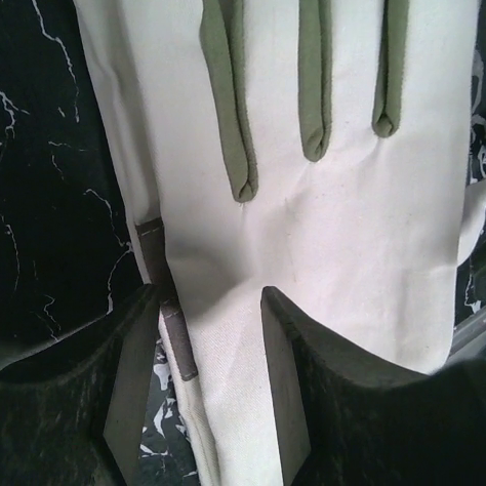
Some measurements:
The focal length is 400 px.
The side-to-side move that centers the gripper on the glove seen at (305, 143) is 3.6 cm to the right.
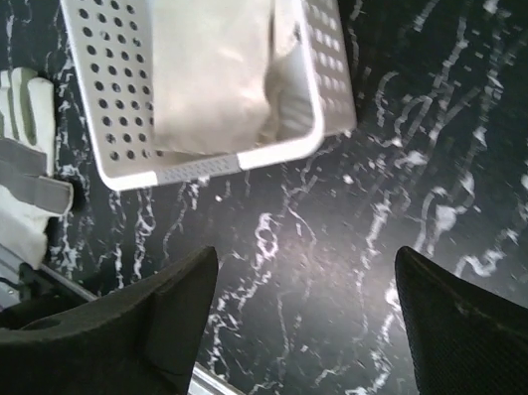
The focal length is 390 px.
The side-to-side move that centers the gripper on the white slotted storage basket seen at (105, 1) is 17.8 cm to the left.
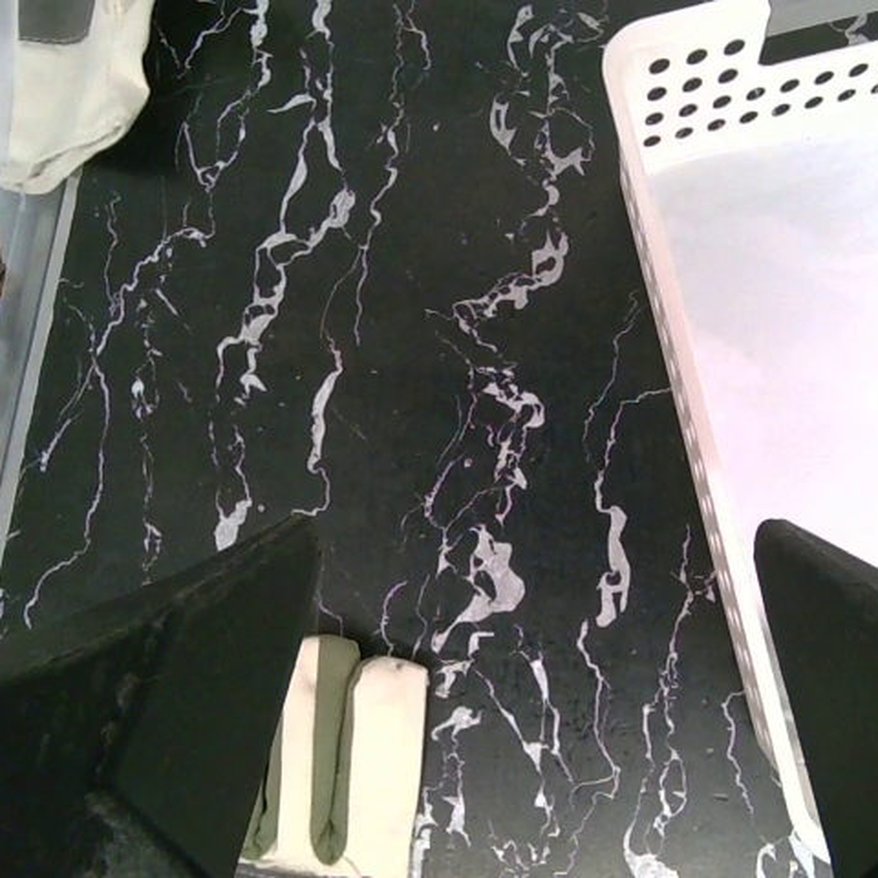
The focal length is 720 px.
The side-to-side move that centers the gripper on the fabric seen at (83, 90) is 23.3 cm to the left.
